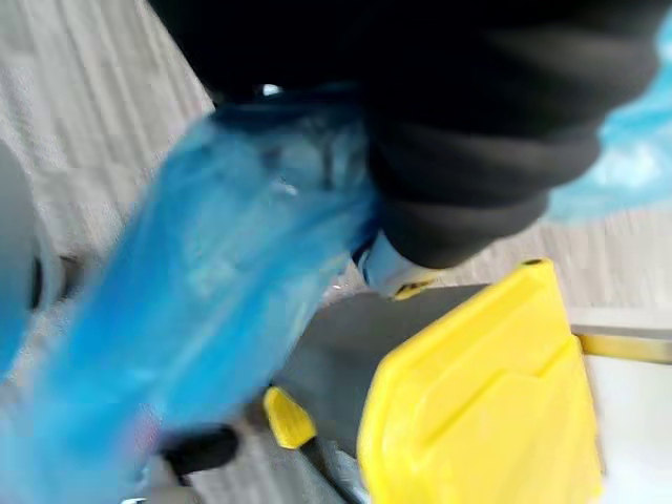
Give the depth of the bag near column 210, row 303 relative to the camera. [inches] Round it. Maybe 4 inches.
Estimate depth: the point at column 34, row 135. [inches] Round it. Around 19 inches.
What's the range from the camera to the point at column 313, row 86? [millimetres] Roughly 72 millimetres from the viewpoint.
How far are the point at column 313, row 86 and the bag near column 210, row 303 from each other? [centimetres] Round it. roughly 7 centimetres
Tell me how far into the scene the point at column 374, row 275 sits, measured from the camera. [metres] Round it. Maybe 0.11 metres.
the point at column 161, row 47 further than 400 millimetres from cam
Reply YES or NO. YES
